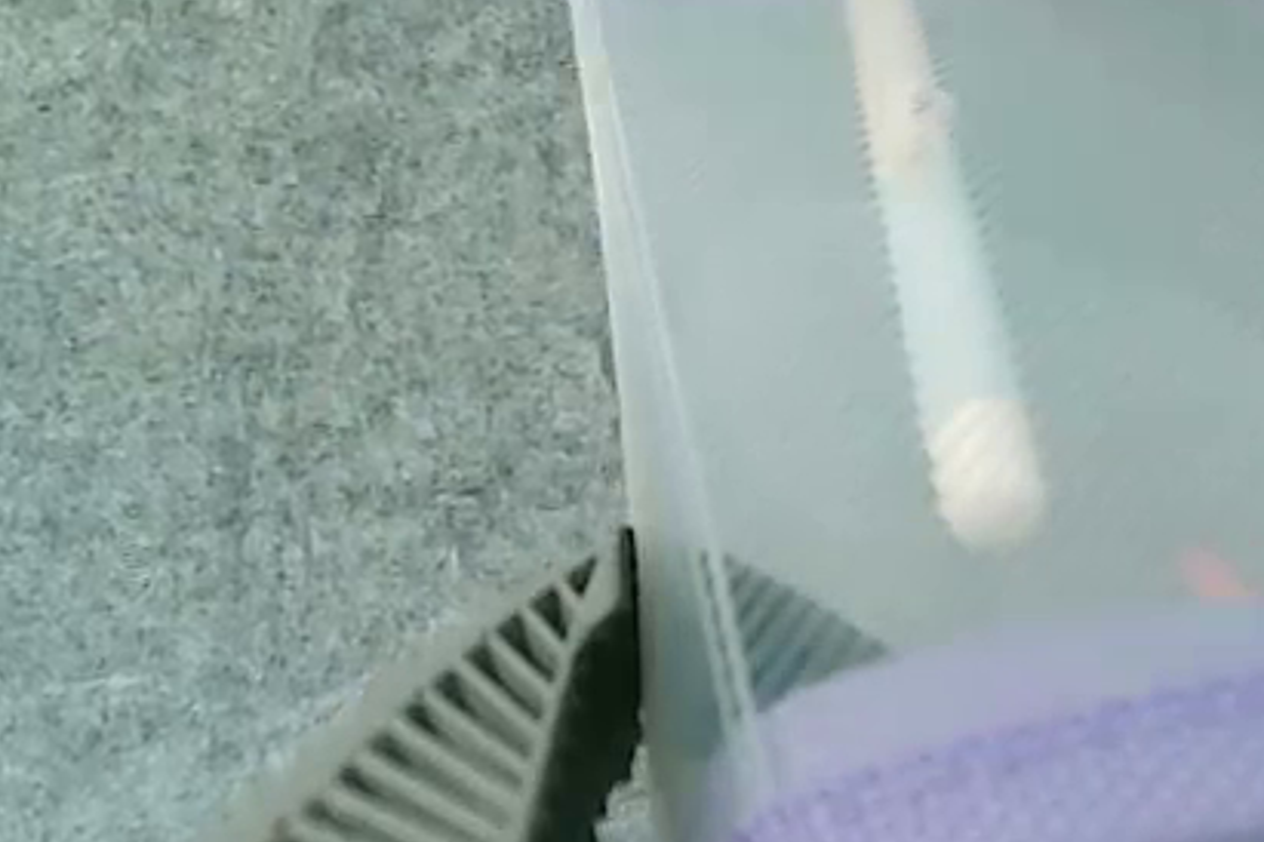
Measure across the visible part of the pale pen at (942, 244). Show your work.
Actual size ≈ 1.6 cm
Edge pixels: (888, 258), (978, 235)
Apparent size = √((978 - 888)² + (258 - 235)²) = 93 px
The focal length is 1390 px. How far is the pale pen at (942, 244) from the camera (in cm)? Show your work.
Distance from the camera = focal length · actual size / apparent size = 1390 · 1.6 / 93 = 23.9 cm
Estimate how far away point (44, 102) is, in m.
0.255
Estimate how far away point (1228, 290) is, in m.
0.237
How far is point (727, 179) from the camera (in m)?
0.235
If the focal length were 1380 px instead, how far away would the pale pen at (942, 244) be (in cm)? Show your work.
Distance from the camera = focal length · actual size / apparent size = 1380 · 1.6 / 93 = 23.7 cm
